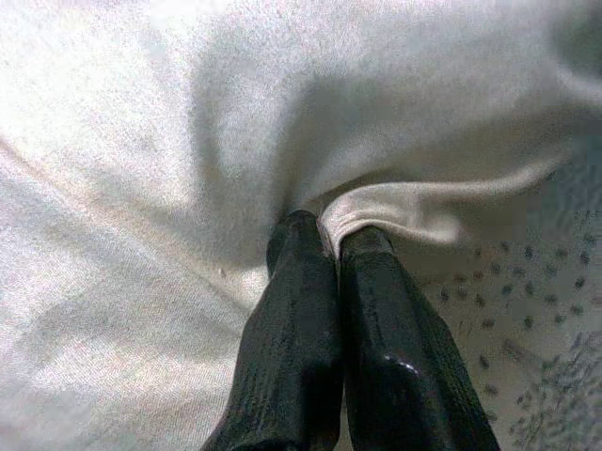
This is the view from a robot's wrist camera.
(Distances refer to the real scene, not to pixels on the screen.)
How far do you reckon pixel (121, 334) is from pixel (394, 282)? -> 6.3 cm
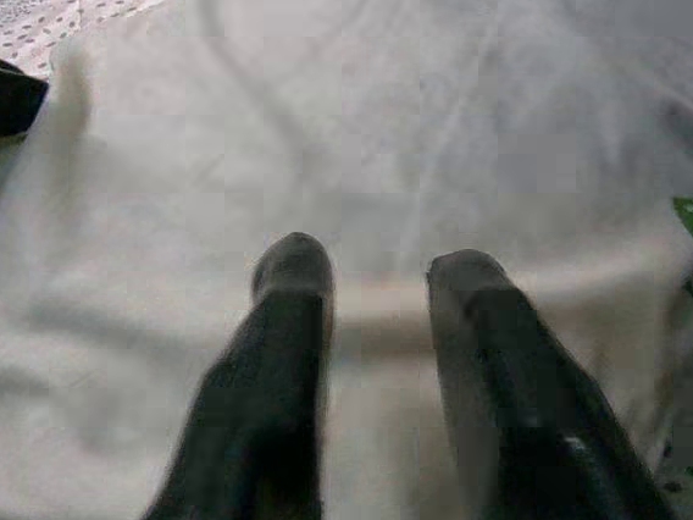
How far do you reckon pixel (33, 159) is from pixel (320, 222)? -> 12.4 cm
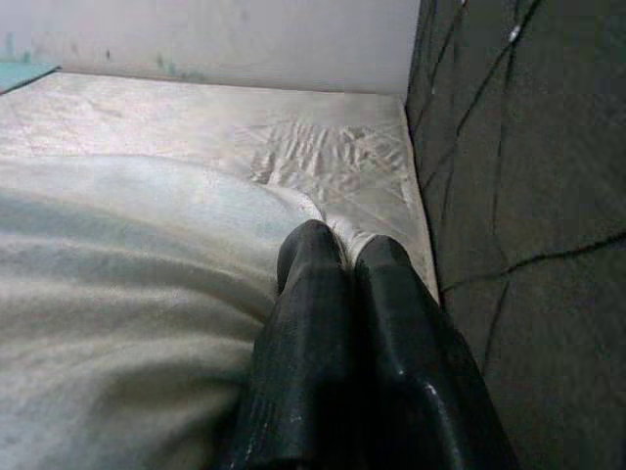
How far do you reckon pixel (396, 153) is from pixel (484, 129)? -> 46.8 cm
